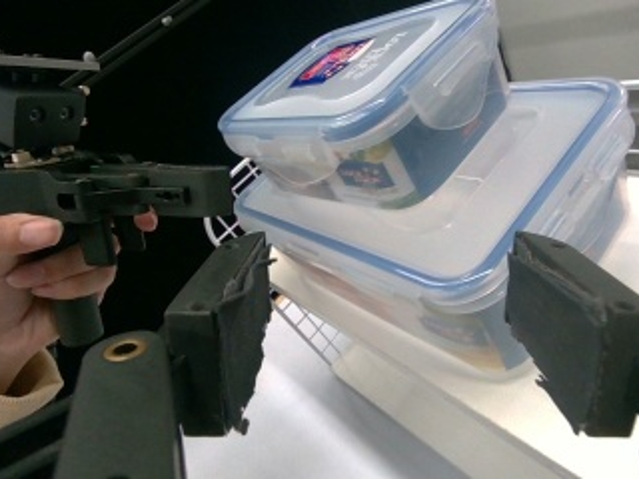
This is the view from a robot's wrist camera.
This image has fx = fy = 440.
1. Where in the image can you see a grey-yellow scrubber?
I can't answer that: there isn't a grey-yellow scrubber in the photo.
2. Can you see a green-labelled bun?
nope
